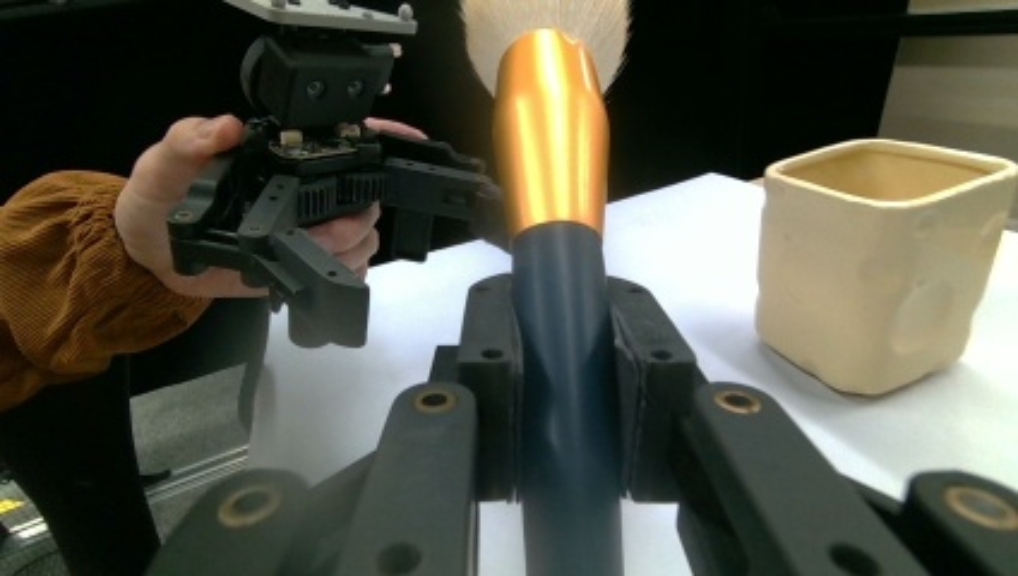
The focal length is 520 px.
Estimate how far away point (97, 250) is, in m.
0.256
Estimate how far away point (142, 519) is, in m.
0.450
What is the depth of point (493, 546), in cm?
22.6
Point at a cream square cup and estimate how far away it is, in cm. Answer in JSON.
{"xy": [884, 217], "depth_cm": 21.5}
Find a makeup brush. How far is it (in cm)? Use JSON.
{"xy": [553, 198], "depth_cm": 8.1}
